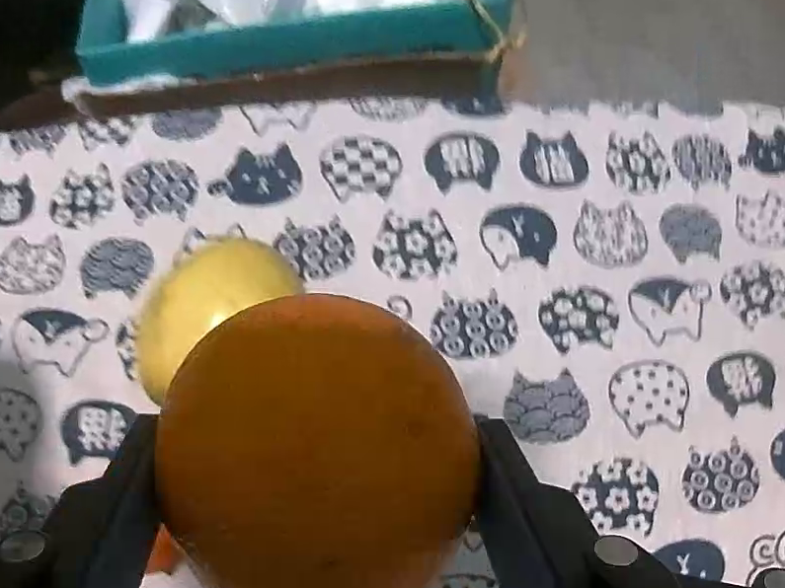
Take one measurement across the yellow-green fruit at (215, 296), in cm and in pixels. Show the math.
True span ≈ 6.9 cm
Endpoints: (137, 359), (274, 249)
Span in the image = √((274 - 137)² + (359 - 249)²) = 176 px
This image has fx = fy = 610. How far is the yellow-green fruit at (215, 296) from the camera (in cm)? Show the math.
Distance = focal length · true span / span in the image = 610 · 6.9 / 176 = 23.9 cm
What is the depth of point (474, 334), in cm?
27.2
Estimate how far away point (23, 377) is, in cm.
26.6
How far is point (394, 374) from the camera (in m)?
0.10
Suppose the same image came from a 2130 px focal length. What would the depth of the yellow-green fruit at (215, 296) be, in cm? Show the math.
Distance = focal length · true span / span in the image = 2130 · 6.9 / 176 = 83.5 cm
